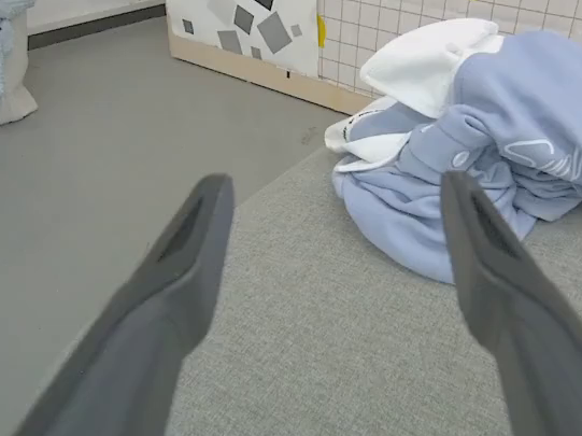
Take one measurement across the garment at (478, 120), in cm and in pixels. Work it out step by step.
True span ≈ 15.0 cm
Opposite edges: (438, 24), (527, 233)
Apparent span = sqrt((527 - 438)^2 + (233 - 24)^2) = 227 px
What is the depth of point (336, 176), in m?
0.372
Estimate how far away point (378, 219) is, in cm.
32.0
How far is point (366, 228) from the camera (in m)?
0.324
